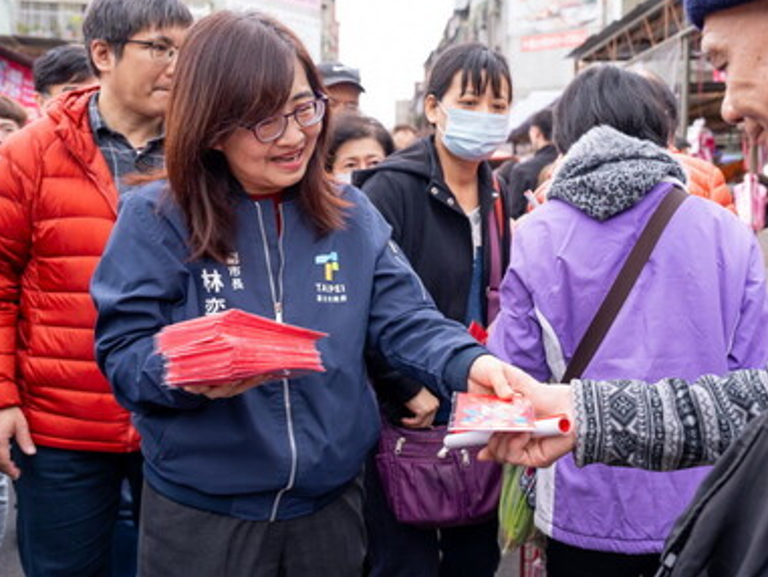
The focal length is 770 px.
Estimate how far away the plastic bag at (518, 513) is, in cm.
253.5
